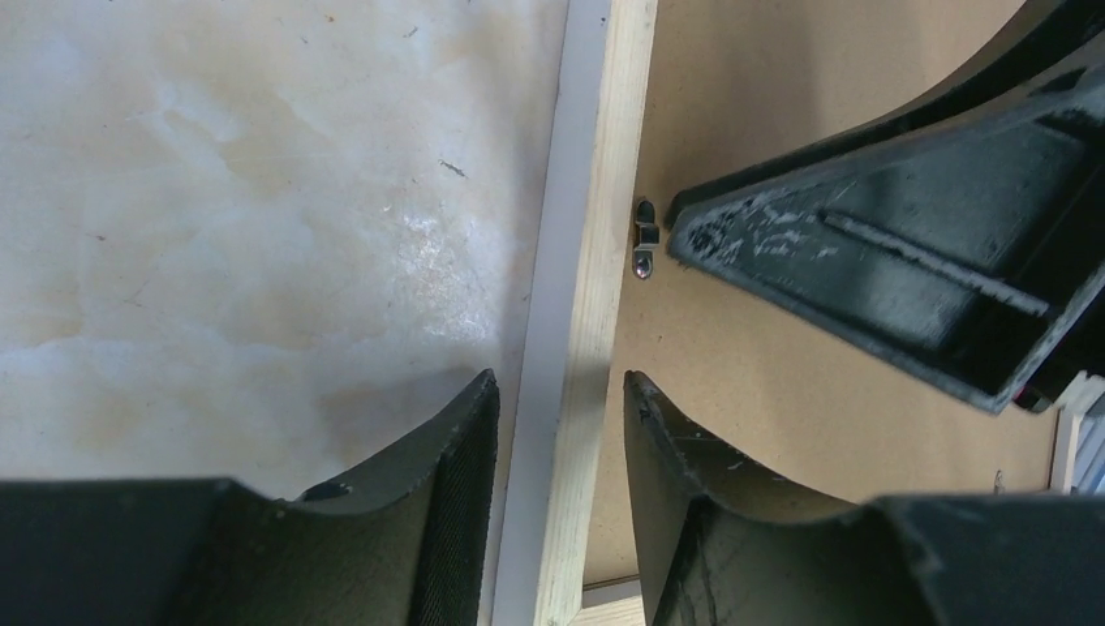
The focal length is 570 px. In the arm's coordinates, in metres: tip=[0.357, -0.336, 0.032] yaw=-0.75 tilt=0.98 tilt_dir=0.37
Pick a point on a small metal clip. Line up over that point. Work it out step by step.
Small metal clip: at (646, 231)
Where the gripper would land: (558, 385)
Error right in the picture ≈ 0.038 m
Error up in the picture ≈ 0.045 m
Picture right, in the arm's axes = (cos(yaw), sin(yaw)) = (cos(-0.75), sin(-0.75)) = (0.732, -0.682)
Picture up, in the arm's axes = (-sin(yaw), cos(yaw)) = (0.682, 0.732)
Move = error right · picture right + error up · picture up = 0.038 · (0.732, -0.682) + 0.045 · (0.682, 0.732) = (0.059, 0.007) m
Target = tip + move = (0.357, -0.336) + (0.059, 0.007) = (0.416, -0.329) m
Distance to move = √(0.059² + 0.007²) = 0.059 m
Lined up before the move (within 0.02 m)? 0.059 ≥ 0.02, so no
